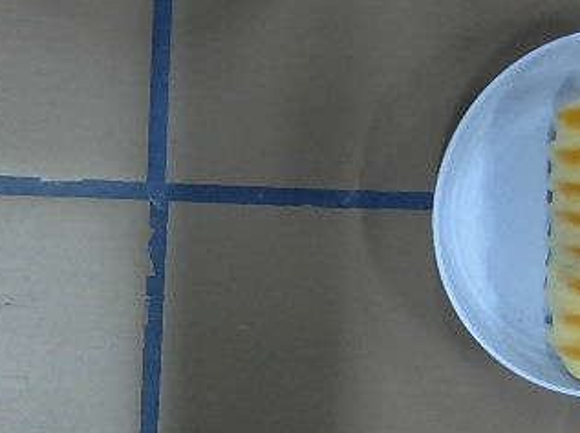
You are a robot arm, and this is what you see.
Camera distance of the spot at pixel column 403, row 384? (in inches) 19.3 in
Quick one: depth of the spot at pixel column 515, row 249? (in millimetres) 488 mm
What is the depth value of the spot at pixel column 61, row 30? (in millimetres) 440 mm
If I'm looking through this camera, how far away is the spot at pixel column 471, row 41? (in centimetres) 47.2 cm
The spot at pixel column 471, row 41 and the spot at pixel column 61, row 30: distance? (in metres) 0.222 m
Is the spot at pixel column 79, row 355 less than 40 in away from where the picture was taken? yep
